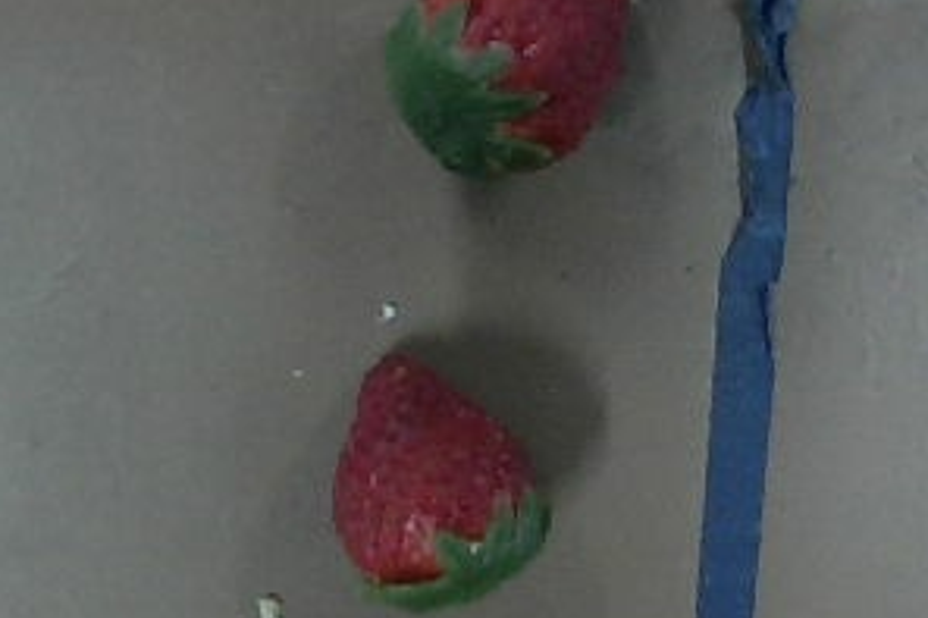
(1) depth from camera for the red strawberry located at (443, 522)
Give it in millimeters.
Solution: 209
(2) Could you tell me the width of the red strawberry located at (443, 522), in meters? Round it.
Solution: 0.03
